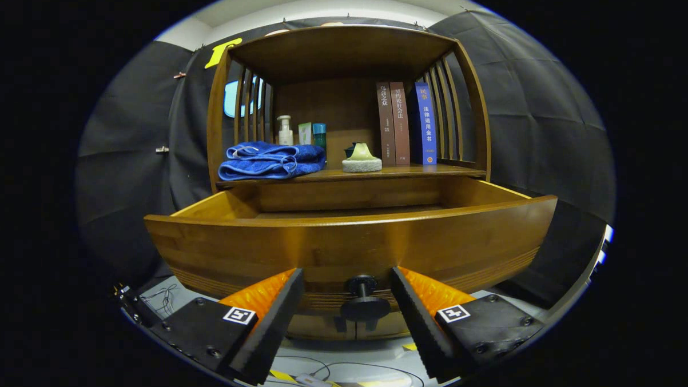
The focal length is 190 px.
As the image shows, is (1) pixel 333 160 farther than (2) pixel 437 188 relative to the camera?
Yes

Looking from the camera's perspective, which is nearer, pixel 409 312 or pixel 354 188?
pixel 409 312

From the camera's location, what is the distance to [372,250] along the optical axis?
133mm

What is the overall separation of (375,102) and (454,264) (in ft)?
2.043

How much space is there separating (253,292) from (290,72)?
0.656 meters

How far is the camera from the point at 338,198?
445mm

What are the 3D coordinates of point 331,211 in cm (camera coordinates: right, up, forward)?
(-2.9, -4.9, 44.9)

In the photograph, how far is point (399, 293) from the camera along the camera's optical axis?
0.111 m

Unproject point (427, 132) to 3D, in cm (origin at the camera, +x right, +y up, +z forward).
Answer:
(21.6, 18.4, 42.9)

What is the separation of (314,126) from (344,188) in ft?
0.772

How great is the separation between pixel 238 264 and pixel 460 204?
406 millimetres

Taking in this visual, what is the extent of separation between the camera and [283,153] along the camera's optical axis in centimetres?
31.7

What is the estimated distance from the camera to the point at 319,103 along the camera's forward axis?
0.584 meters

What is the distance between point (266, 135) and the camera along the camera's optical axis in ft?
1.838

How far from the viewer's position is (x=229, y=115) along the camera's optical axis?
83.9cm

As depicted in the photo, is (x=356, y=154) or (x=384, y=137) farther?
(x=384, y=137)

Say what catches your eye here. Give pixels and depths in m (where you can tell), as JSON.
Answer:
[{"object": "towel", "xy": [271, 160], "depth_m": 0.300}, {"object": "knob", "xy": [364, 299]}, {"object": "pulled-out drawer", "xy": [343, 243], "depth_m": 0.132}, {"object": "countertop", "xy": [352, 174], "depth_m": 0.300}]

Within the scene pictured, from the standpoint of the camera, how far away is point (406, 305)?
0.304 feet
